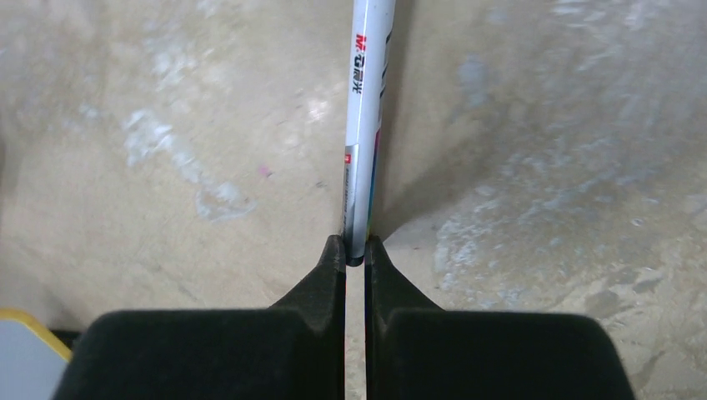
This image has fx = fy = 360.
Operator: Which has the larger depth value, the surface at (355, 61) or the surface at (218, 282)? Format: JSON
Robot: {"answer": "surface at (218, 282)"}
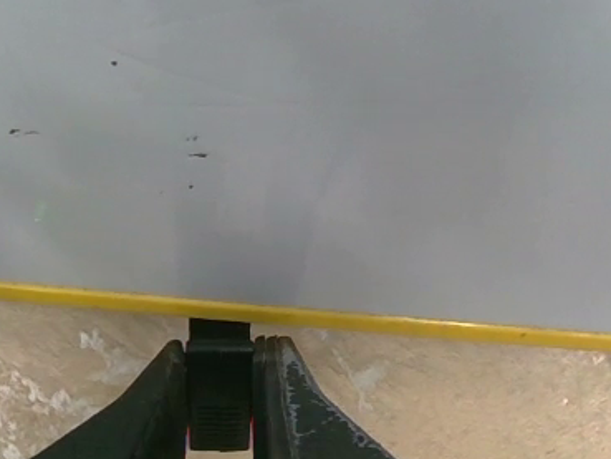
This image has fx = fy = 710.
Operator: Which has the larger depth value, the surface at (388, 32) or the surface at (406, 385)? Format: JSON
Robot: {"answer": "surface at (406, 385)"}
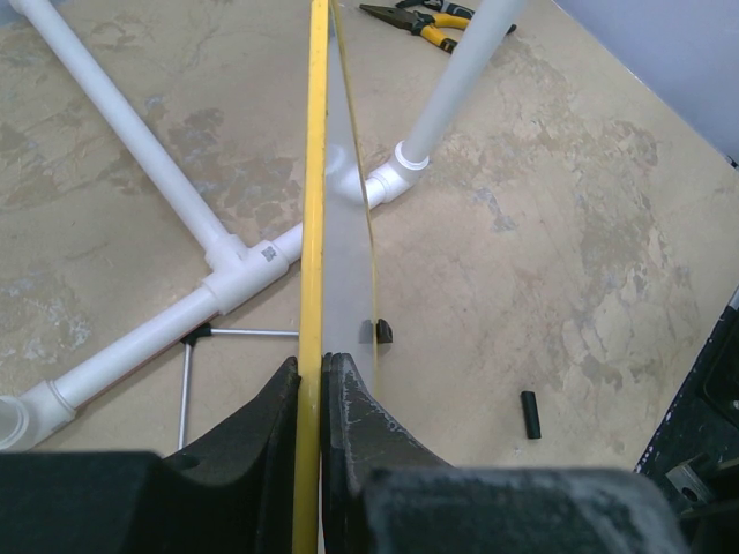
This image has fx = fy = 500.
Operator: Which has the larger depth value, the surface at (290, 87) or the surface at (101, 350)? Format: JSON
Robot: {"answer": "surface at (290, 87)"}
